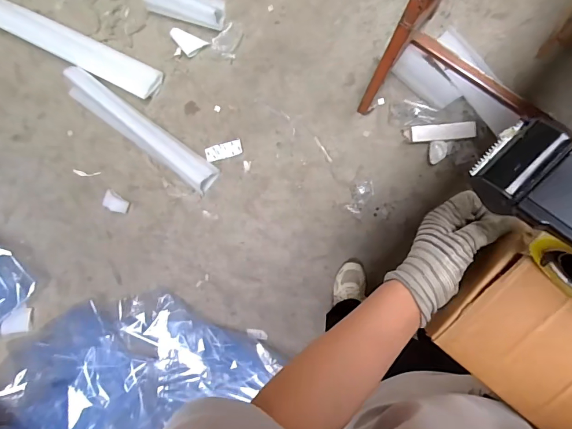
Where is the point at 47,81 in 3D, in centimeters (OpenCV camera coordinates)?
(-82.3, -46.0, 134.7)

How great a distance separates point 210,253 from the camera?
1.331 meters

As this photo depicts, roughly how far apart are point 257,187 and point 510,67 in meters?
0.861

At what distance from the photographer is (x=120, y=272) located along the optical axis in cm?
138.9

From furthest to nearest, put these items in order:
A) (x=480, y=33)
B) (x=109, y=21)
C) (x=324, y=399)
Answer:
(x=109, y=21)
(x=480, y=33)
(x=324, y=399)

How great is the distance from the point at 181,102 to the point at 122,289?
689mm

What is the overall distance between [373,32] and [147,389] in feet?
4.652

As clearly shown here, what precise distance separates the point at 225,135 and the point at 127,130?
325 millimetres

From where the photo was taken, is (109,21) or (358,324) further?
(109,21)

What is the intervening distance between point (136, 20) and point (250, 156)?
62.5 centimetres

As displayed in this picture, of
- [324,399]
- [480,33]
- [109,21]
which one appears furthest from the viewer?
[109,21]

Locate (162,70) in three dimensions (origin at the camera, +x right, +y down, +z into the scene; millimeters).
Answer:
(-428, -497, 1350)

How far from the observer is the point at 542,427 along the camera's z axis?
34.5 cm

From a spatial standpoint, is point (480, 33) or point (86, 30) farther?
point (86, 30)

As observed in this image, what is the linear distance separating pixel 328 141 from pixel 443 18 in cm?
54.8

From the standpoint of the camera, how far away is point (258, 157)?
131.1 cm

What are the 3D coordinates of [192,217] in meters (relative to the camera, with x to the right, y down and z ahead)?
(-0.317, 0.011, 1.319)

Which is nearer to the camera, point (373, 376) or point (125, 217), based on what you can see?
point (373, 376)

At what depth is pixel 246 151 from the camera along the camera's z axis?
1313 mm

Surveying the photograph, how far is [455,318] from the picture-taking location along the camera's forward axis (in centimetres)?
35.3

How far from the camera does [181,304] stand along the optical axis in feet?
4.351

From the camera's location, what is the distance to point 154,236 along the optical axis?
1322 mm

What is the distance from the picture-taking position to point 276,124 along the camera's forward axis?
129.0 cm
